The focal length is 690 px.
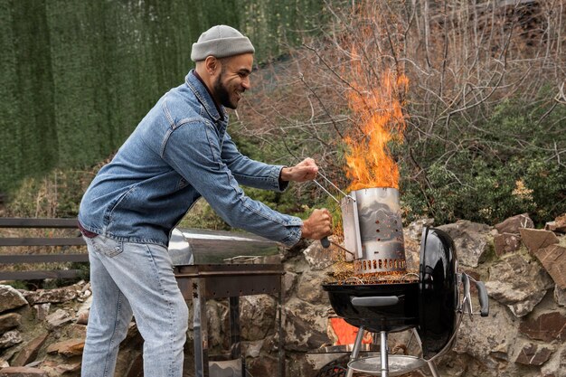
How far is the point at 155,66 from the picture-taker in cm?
1062

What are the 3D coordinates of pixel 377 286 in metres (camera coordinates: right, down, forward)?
(0.43, 0.45, 3.13)

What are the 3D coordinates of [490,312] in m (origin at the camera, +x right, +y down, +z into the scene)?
(1.37, 0.82, 4.54)

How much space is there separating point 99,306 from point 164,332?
1.36ft

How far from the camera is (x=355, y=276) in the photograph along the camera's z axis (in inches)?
132

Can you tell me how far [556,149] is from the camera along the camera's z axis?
5.37 meters

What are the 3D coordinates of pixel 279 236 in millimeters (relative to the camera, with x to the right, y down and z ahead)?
(-13, 201, 2885)

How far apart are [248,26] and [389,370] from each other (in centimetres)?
850

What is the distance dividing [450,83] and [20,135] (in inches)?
234

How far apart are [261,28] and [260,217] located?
836 cm

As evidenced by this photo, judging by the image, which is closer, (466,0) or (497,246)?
(497,246)

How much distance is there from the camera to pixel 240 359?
167 inches

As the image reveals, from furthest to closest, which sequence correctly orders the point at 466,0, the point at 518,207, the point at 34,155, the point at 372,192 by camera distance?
the point at 34,155 → the point at 466,0 → the point at 518,207 → the point at 372,192

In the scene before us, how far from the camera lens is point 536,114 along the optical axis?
20.1ft

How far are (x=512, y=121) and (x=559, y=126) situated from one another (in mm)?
485

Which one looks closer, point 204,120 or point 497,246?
point 204,120

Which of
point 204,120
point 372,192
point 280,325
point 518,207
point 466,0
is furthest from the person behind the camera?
point 466,0

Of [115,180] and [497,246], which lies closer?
[115,180]

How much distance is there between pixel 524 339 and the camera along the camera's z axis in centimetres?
444

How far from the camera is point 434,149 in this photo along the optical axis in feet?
19.5

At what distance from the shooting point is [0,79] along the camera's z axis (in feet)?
30.6

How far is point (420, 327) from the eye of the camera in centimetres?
307

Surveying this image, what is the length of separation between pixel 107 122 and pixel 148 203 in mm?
7697
